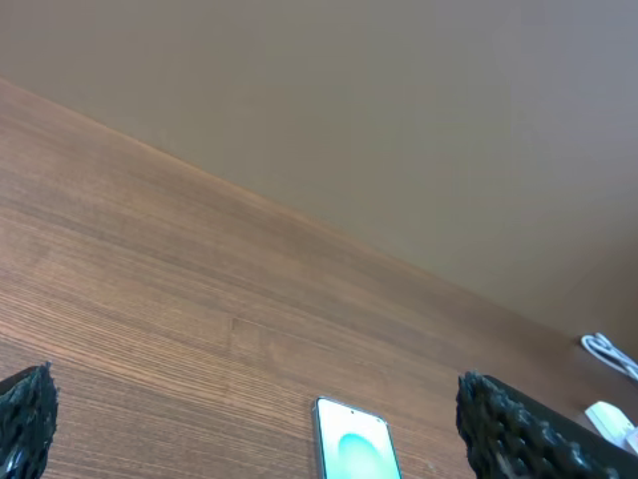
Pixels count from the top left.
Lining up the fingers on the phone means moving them 6.6 centimetres to the right and 21.0 centimetres down.
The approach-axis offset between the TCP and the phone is 14.7 centimetres.
